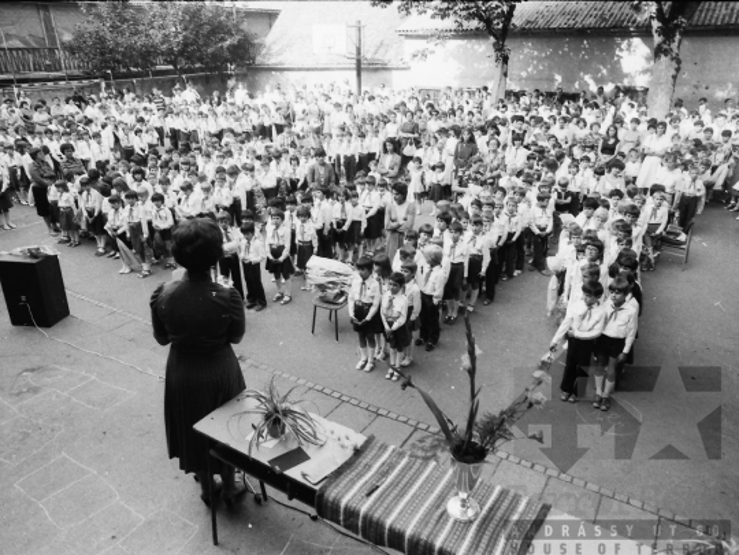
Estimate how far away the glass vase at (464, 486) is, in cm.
321.3
